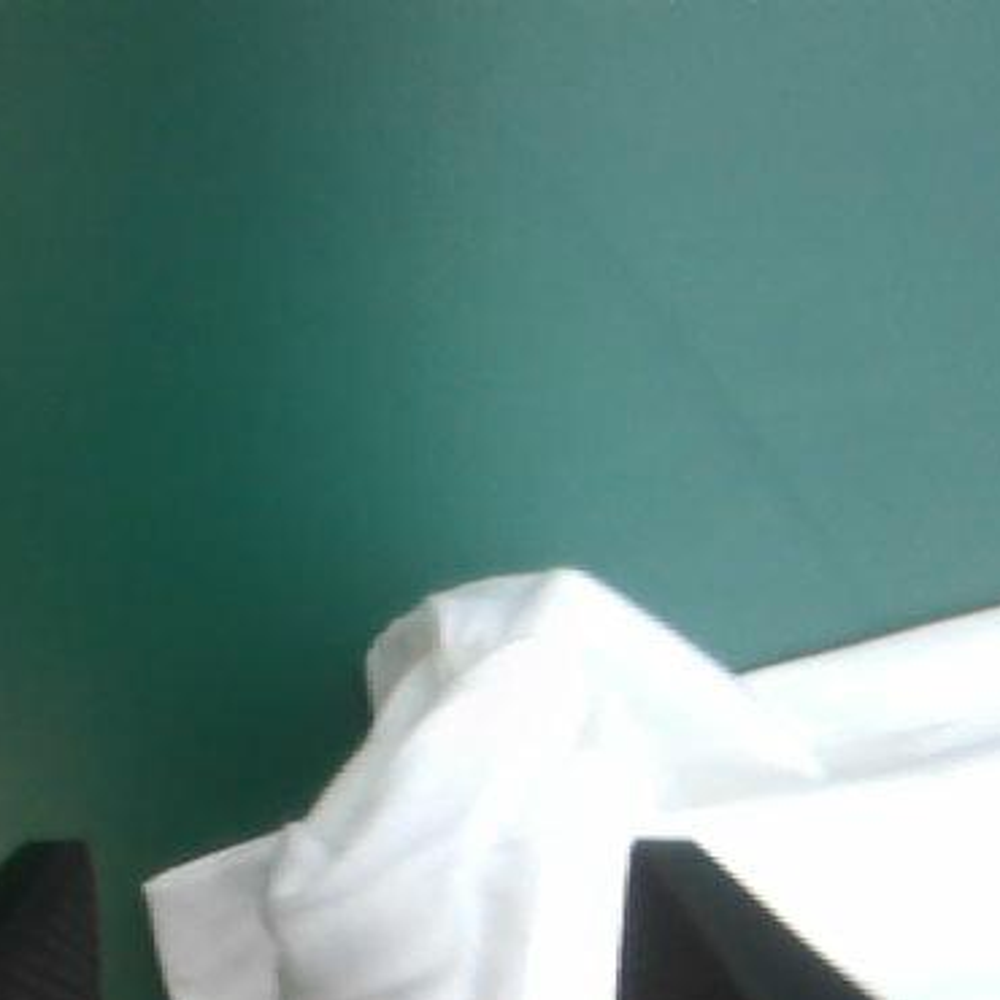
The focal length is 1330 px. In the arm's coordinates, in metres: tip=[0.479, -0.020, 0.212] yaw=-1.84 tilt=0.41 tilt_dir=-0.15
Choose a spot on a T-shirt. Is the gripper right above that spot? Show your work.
T-shirt: pixel (479, 920)
Where the gripper would land: (400, 788)
Offset right in the image ≈ 0.013 m
Offset up in the image ≈ -0.021 m
Image right, in the arm's axes = (cos(yaw), sin(yaw)) = (cos(-1.84), sin(-1.84)) = (-0.266, -0.964)
Image up, in the arm's axes = (-sin(yaw), cos(yaw)) = (0.964, -0.266)
Move = offset right × image right + offset up × image up = 0.013 × (-0.266, -0.964) + (-0.021) × (0.964, -0.266) = (-0.024, -0.007) m
New position = tip + move = (0.479, -0.020) + (-0.024, -0.007) = (0.455, -0.027) m
Distance to move = √((-0.024)² + (-0.007)²) = 0.025 m
Lined up (within 0.02 m)? 0.025 ≥ 0.02, so no
